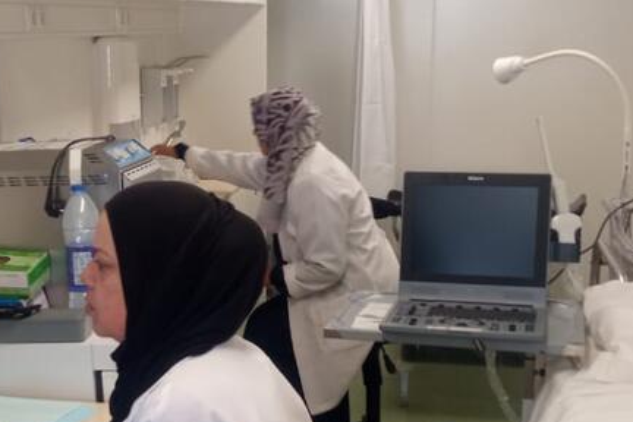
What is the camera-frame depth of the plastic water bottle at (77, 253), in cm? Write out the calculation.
Edges: (87, 187), (69, 307)
Actual size across the view: about 27.0 cm
Apparent size = sqrt((87 - 69)^2 + (307 - 187)^2) = 121 px
Focal length: about 1040 px
Distance from the camera = focal length * actual size / apparent size = 1040 * 27.0 / 121 = 232.1 cm
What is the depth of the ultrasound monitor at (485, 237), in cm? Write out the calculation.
Edges: (402, 232), (548, 231)
Actual size across the view: about 37.0 cm
Apparent size = sqrt((548 - 402)^2 + (232 - 231)^2) = 146 px
Distance from the camera = focal length * actual size / apparent size = 1040 * 37.0 / 146 = 263.6 cm
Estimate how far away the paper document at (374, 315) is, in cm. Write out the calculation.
Edges: (350, 326), (393, 301)
Actual size across the view: about 12.3 cm
Apparent size = sqrt((393 - 350)^2 + (326 - 301)^2) = 50 px
Distance from the camera = focal length * actual size / apparent size = 1040 * 12.3 / 50 = 255.8 cm
